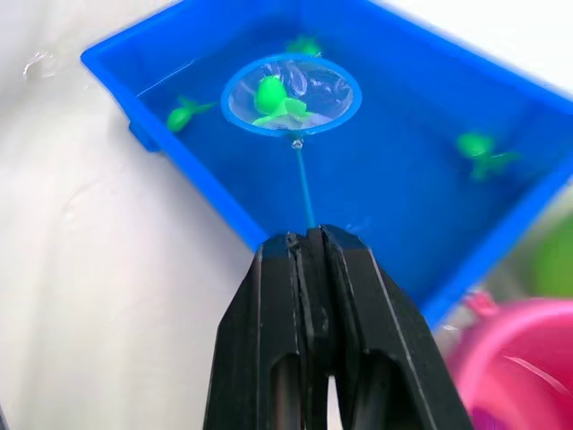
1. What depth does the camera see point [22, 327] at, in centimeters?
23.4
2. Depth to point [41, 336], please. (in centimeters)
23.0
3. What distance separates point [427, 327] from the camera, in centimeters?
6.0
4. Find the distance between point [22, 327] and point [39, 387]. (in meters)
0.045
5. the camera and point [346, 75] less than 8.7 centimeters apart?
No.
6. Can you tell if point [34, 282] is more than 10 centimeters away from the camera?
Yes.
